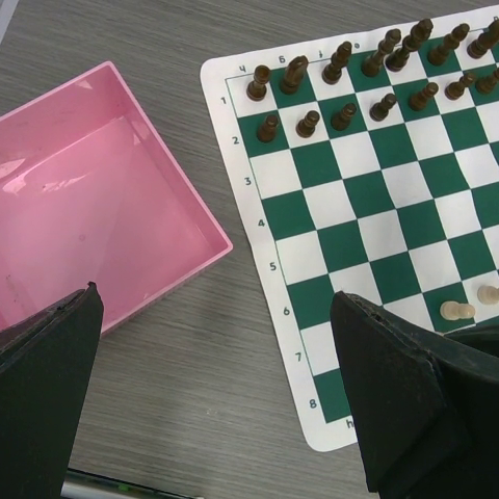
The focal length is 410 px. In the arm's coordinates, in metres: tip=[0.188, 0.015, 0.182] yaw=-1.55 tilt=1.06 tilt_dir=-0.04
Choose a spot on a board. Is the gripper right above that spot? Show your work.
Board: at (410, 210)
Spot straight below the gripper: (198, 316)
Error right in the picture ≈ 0.180 m
Error up in the picture ≈ 0.089 m
Picture right, in the arm's axes = (cos(yaw), sin(yaw)) = (cos(-1.55), sin(-1.55)) = (0.021, -1.000)
Picture up, in the arm's axes = (-sin(yaw), cos(yaw)) = (1.000, 0.021)
Move = error right × picture right + error up × picture up = 0.180 × (0.021, -1.000) + 0.089 × (1.000, 0.021) = (0.093, -0.178) m
Target = tip + move = (0.188, 0.015) + (0.093, -0.178) = (0.281, -0.163) m
Distance to move = √(0.093² + (-0.178)²) = 0.201 m
Lined up (within 0.02 m)? 0.201 ≥ 0.02, so no
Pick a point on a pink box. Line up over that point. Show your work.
Pink box: at (66, 194)
Spot straight below the gripper: (198, 316)
Error right in the picture ≈ -0.105 m
Error up in the picture ≈ 0.094 m
Picture right, in the arm's axes = (cos(yaw), sin(yaw)) = (cos(-1.55), sin(-1.55)) = (0.021, -1.000)
Picture up, in the arm's axes = (-sin(yaw), cos(yaw)) = (1.000, 0.021)
Move = error right × picture right + error up × picture up = -0.105 × (0.021, -1.000) + 0.094 × (1.000, 0.021) = (0.092, 0.107) m
Target = tip + move = (0.188, 0.015) + (0.092, 0.107) = (0.280, 0.122) m
Distance to move = √(0.092² + 0.107²) = 0.141 m
Lined up already (within 0.02 m)? 0.141 ≥ 0.02, so no
